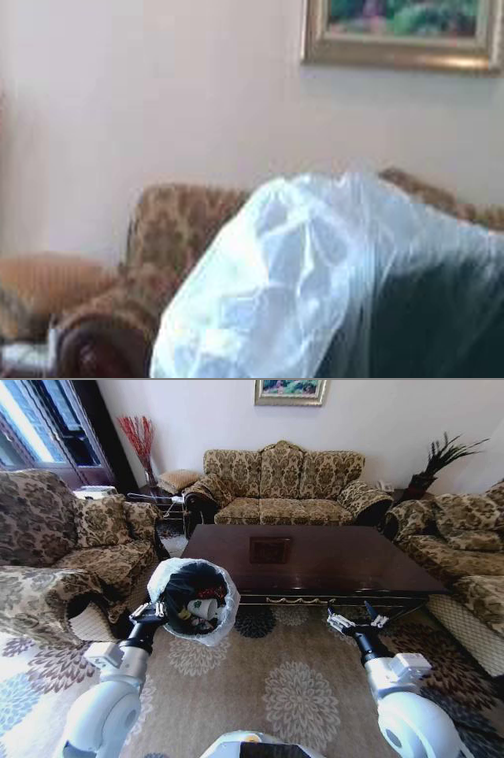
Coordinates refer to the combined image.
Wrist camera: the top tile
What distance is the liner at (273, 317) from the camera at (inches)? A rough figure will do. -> It's about 8 inches away.
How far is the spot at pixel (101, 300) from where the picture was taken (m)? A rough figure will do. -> Its depth is about 1.86 metres.
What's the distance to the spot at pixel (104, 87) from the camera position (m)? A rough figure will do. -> I'd estimate 2.68 metres.
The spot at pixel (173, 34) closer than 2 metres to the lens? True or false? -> False.
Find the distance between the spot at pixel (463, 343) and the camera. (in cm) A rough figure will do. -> 25 centimetres from the camera.
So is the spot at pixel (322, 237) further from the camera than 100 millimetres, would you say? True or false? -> True.
